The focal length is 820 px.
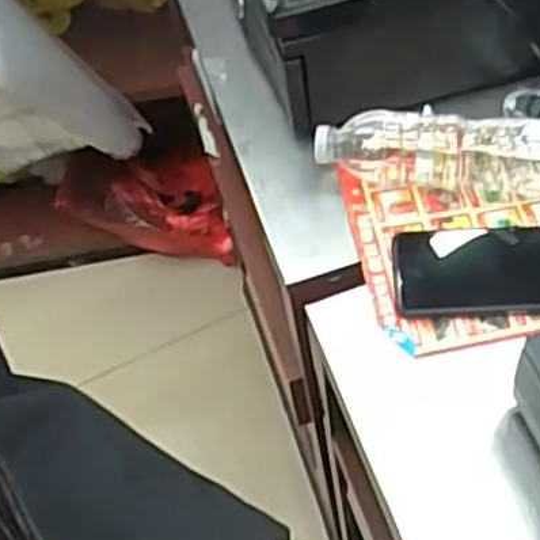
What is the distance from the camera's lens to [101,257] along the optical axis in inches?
67.74

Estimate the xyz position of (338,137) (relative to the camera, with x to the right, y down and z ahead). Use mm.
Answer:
(58, -111, 683)

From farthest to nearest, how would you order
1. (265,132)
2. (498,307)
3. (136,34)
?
1. (136,34)
2. (265,132)
3. (498,307)

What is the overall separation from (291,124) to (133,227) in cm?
95.7

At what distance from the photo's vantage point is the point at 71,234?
1.712 meters

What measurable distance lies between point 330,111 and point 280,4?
0.118 metres

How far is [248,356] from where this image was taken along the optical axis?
1.662m

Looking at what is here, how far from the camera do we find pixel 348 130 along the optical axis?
0.681 meters

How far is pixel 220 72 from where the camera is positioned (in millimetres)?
791

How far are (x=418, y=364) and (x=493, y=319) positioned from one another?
6.7cm

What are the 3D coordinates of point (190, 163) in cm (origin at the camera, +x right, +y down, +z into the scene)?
(-14.5, -20.3, 159.5)

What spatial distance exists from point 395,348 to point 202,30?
44.1cm

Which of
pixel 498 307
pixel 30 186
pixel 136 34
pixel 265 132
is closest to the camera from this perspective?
pixel 498 307

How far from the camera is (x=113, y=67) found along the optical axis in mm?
1442

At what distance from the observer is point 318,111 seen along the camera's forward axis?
719 mm

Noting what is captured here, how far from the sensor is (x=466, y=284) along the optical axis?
2.052 ft

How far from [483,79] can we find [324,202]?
192 mm

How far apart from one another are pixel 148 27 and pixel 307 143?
74.4 cm

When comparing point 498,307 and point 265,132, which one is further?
point 265,132

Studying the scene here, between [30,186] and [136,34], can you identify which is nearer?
[136,34]

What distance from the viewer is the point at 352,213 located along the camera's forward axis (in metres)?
0.686

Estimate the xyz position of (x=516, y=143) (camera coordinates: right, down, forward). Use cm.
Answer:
(20.1, -10.4, 64.7)
